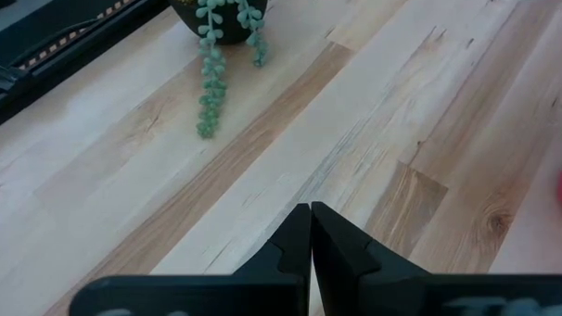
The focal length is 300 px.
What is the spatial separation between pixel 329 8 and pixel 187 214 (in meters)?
0.265

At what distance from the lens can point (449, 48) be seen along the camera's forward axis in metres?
0.289

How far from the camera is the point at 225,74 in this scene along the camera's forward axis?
0.975ft

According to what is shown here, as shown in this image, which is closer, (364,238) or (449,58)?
(364,238)

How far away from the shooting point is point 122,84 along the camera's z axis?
0.302 m

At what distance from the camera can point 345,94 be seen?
272mm

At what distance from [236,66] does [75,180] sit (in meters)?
0.177

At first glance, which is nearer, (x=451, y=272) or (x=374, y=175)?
(x=451, y=272)

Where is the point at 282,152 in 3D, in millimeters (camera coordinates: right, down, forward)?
(1, -5, 247)

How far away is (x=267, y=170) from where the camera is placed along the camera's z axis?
0.788 feet

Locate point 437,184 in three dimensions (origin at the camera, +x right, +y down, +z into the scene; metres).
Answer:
(0.116, 0.020, 0.222)

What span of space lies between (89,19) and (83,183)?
207 mm

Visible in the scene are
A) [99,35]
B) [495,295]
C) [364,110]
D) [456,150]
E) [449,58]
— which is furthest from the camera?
[99,35]

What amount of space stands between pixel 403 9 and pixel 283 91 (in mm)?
168

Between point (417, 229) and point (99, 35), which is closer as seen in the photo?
point (417, 229)

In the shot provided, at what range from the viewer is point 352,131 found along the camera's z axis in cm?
25.2

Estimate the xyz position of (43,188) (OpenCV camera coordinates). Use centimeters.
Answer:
(-20.0, 2.6, 25.0)

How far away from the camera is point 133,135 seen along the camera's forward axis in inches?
10.62

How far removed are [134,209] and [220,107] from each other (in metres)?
0.113

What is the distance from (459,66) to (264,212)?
0.224 meters

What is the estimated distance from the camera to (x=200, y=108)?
0.910 feet

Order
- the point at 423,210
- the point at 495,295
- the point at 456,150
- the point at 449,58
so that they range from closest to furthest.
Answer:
the point at 495,295
the point at 423,210
the point at 456,150
the point at 449,58

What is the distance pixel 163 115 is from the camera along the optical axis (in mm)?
278
